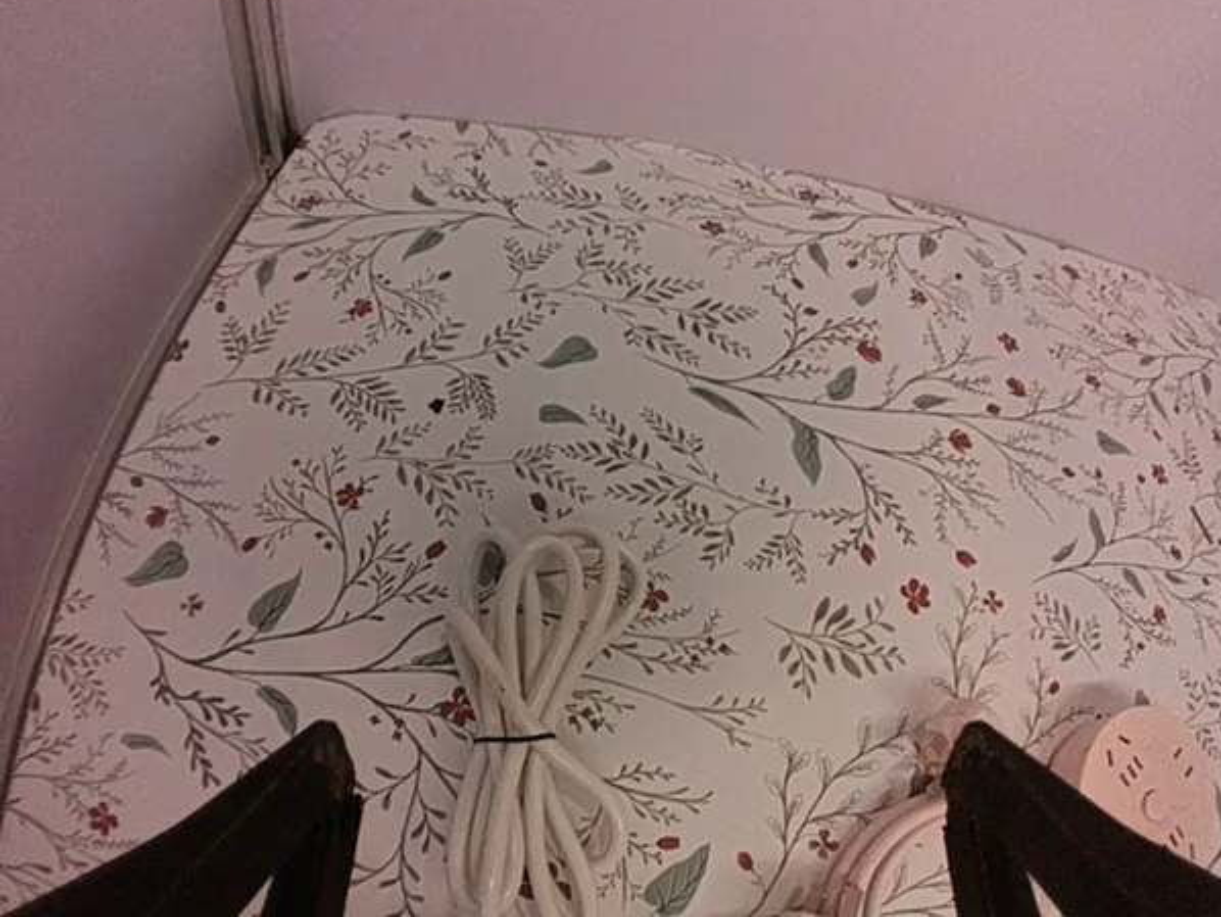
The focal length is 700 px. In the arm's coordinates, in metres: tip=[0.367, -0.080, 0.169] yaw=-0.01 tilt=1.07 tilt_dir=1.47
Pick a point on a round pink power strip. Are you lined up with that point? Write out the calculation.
Round pink power strip: pixel (1136, 762)
Where the gripper would land if lowered vertically: (574, 820)
Error right in the picture ~ 0.250 m
Error up in the picture ~ 0.001 m
Picture right, in the arm's axes = (cos(yaw), sin(yaw)) = (cos(-0.01), sin(-0.01)) = (1.000, -0.010)
Picture up, in the arm's axes = (-sin(yaw), cos(yaw)) = (0.010, 1.000)
Move = error right * picture right + error up * picture up = 0.250 * (1.000, -0.010) + 0.001 * (0.010, 1.000) = (0.250, -0.002) m
Goal = tip + move = (0.367, -0.080) + (0.250, -0.002) = (0.617, -0.082) m
Length of the move = sqrt(0.250**2 + (-0.002)**2) = 0.250 m
Lined up (within 0.02 m)? 0.250 >= 0.02, so no
